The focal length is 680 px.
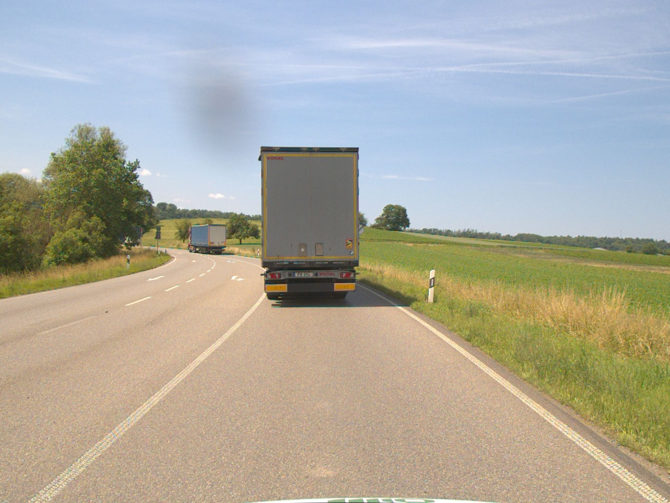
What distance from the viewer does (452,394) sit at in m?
7.30

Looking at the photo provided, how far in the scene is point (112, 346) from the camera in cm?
1052

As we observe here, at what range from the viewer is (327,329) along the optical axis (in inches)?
508

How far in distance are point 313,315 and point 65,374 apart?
7.83 m

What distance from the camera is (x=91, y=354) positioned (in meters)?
9.68

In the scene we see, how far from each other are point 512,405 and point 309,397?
2058mm

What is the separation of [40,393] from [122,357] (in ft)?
7.69

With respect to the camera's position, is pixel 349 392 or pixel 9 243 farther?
pixel 9 243

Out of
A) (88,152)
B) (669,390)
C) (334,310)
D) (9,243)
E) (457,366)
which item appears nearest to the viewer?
(669,390)

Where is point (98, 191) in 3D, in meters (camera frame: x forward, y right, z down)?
(72.46, -25.21, -6.05)

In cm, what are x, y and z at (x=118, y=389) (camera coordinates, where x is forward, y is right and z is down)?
(739, -236, 143)

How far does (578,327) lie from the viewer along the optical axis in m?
11.7

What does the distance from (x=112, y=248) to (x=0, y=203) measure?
35847 mm

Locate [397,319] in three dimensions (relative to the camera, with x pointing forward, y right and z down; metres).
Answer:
(14.62, 1.36, 1.41)

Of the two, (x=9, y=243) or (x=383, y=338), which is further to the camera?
(x=9, y=243)

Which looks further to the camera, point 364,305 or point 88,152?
point 88,152

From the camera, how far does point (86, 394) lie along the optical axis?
7.08m

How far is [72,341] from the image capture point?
11.1 meters

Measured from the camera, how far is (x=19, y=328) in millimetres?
13229

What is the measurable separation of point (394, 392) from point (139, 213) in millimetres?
76630

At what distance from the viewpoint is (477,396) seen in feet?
23.3

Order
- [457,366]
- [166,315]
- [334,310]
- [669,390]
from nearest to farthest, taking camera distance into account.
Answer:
[669,390]
[457,366]
[166,315]
[334,310]

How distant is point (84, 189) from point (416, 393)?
246 feet
